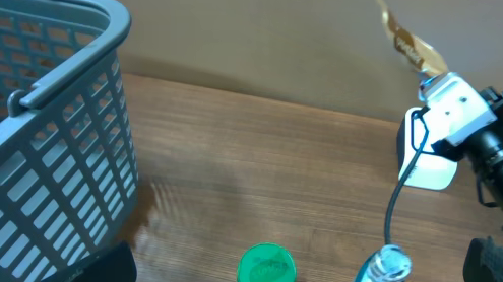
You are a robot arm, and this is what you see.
depth to the grey basket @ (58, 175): 297 mm
the grey basket left/right from fingers: 221 mm left
